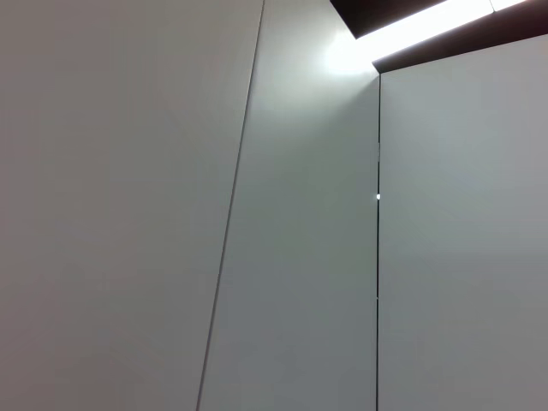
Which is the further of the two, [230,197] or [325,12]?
[325,12]

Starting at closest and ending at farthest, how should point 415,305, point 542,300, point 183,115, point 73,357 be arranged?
1. point 73,357
2. point 183,115
3. point 542,300
4. point 415,305

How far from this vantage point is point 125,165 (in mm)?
468

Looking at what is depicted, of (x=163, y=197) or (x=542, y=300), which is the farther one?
(x=542, y=300)

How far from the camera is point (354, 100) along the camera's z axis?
0.987 m

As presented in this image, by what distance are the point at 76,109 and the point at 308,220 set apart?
16.16 inches

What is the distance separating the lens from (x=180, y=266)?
1.686ft

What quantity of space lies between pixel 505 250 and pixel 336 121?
348 millimetres

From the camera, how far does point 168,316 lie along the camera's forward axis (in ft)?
1.613

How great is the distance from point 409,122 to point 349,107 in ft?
0.524

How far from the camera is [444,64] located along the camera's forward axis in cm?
104.4

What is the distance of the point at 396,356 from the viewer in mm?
900

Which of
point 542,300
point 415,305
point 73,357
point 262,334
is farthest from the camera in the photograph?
point 415,305

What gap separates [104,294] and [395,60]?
2.427 metres

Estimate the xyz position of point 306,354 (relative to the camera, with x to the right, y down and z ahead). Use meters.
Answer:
(0.051, 0.200, 0.710)

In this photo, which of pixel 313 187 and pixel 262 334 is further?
pixel 313 187

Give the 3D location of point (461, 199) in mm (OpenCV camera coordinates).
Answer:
(341, -15, 926)

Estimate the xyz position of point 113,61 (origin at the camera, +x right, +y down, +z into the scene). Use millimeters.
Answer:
(-139, -132, 471)

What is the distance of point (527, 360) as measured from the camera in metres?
0.779

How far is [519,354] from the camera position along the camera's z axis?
78.7cm

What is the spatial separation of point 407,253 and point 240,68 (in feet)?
1.608

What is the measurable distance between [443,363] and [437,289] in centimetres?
12.1

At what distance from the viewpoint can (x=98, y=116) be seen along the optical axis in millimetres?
448
